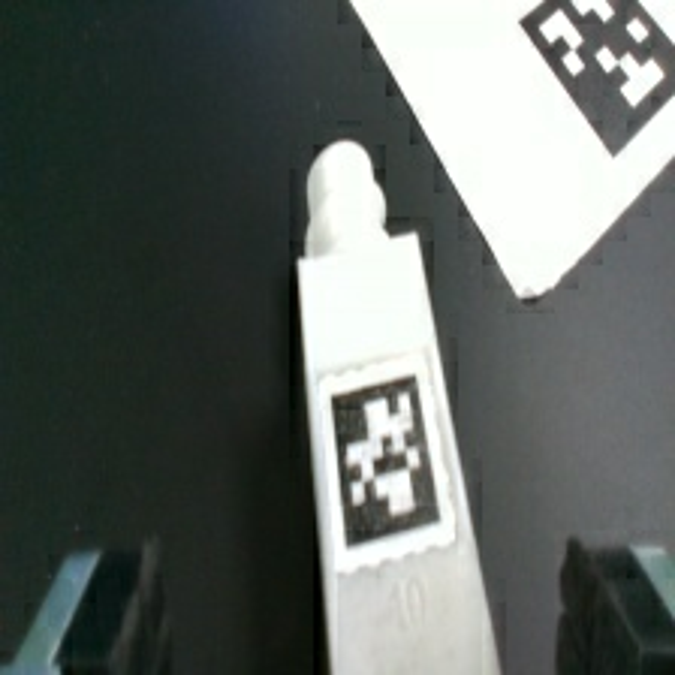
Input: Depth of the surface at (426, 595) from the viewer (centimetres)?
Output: about 9.3 centimetres
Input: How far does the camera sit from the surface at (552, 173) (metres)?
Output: about 0.166 metres
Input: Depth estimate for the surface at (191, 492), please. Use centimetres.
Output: about 13.1 centimetres
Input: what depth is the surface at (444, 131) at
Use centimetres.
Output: about 17.2 centimetres
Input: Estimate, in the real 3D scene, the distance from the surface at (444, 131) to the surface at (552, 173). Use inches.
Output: about 1.5 inches
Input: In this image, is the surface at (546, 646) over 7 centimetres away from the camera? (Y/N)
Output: Y
